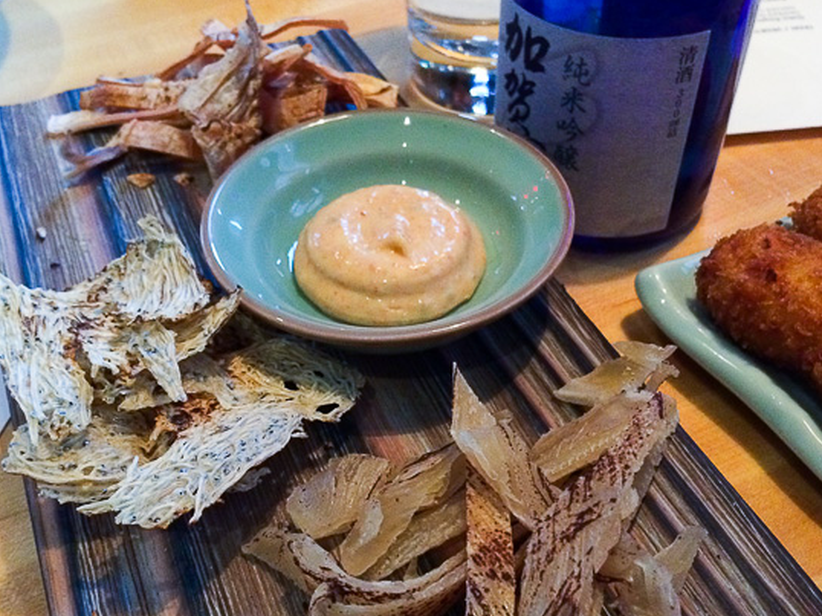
> I want to know how far point column 737, row 606 is from the camera. Tell me briefly.
Point column 737, row 606 is at a depth of 24.2 cm.
> Find the distance between the dried squid strip at column 579, row 558 and point column 712, row 567. Answer in a sentence.
Going straight from the dried squid strip at column 579, row 558 to point column 712, row 567 covers 4.0 cm.
> Estimate depth: the wooden serving board at column 239, row 607. Answer in a sentence.
The scene depth at the wooden serving board at column 239, row 607 is 25.3 cm.
> Is the green ceramic dipping bowl at column 378, row 159 more than 80 cm from where the picture was taken? Return a boolean.
False
> Compute the depth of the dried squid strip at column 579, row 558 in camera coordinates. Answer in a sentence.
In this image, the depth of the dried squid strip at column 579, row 558 is roughly 22.8 cm.
